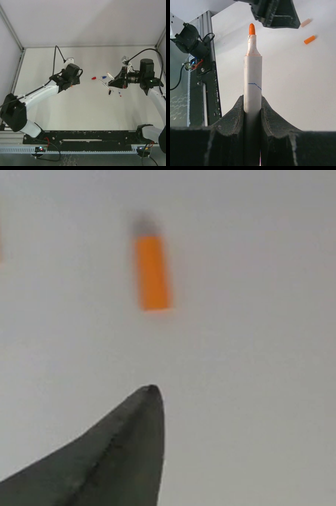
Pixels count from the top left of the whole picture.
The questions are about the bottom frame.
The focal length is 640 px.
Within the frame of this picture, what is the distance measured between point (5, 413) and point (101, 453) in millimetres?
185

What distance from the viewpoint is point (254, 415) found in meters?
0.276

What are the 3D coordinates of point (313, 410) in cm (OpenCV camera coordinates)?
(6.4, 3.2, 27.5)

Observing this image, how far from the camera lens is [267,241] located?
272 mm

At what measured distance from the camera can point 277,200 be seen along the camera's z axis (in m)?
0.271

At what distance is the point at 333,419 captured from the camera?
0.275 meters

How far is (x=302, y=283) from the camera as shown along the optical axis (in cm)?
27.2

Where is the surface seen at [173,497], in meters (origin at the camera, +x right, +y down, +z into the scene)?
(0.004, 0.069, 0.280)

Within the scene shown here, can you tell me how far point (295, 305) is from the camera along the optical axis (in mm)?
273

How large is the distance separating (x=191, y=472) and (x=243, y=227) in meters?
0.109

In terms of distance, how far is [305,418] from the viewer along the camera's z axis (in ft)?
0.903

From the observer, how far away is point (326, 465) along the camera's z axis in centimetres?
27.6

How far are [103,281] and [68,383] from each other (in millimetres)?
46

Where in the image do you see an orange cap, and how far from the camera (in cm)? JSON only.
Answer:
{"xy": [150, 266], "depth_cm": 26.9}
